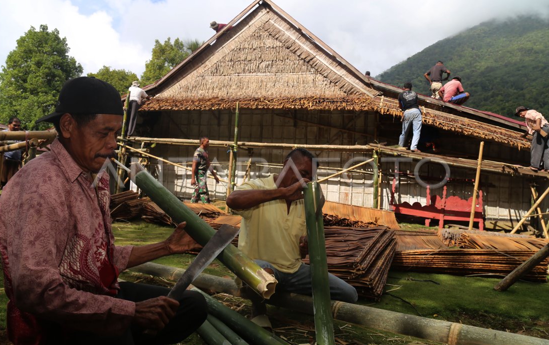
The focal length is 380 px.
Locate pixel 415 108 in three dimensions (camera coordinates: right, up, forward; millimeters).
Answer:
(3505, 1601, 9607)

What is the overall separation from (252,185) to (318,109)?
7797 millimetres

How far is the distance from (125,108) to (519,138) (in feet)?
36.0

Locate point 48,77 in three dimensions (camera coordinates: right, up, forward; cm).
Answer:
(-1703, 716, 2881)

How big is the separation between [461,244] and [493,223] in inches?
191

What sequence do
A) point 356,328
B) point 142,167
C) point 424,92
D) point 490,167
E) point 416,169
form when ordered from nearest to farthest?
point 142,167
point 356,328
point 490,167
point 416,169
point 424,92

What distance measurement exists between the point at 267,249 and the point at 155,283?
5.11ft

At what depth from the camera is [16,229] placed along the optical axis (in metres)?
1.42

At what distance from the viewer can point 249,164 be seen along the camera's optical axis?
1139 centimetres

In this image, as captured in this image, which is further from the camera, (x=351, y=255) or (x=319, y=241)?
(x=351, y=255)

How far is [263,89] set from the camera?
1228 cm

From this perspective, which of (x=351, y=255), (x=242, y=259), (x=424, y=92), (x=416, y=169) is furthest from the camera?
(x=424, y=92)

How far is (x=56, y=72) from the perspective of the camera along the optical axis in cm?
2883

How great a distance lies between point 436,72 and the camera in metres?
13.2

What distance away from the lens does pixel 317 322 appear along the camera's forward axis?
2.48m

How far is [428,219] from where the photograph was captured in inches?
394

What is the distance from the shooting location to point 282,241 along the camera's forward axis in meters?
3.23

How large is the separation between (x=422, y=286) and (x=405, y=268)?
718mm

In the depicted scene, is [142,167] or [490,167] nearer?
[142,167]

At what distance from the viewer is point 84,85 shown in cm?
168

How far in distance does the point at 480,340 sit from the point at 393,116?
29.5 feet

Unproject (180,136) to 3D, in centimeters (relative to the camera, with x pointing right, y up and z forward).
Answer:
(-337, 130, 1367)
